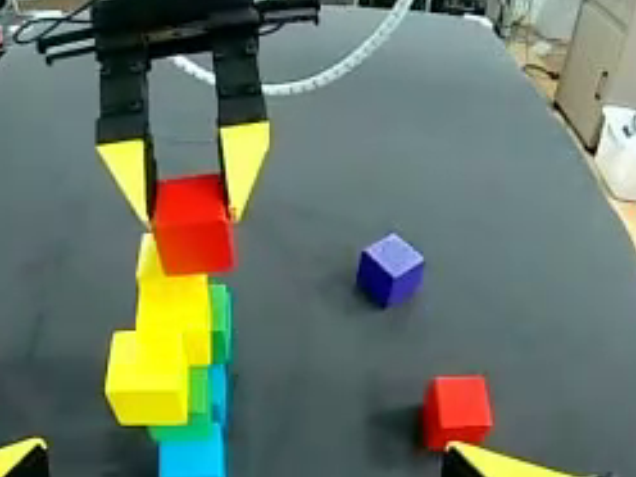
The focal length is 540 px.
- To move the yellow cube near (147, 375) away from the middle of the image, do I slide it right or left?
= left
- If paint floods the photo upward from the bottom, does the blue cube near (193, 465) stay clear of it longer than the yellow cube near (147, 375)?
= no
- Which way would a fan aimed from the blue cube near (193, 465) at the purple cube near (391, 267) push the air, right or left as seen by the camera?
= right
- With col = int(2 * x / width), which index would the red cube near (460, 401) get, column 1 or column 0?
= column 1
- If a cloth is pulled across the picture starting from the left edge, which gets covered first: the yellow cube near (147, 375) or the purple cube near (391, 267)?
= the yellow cube
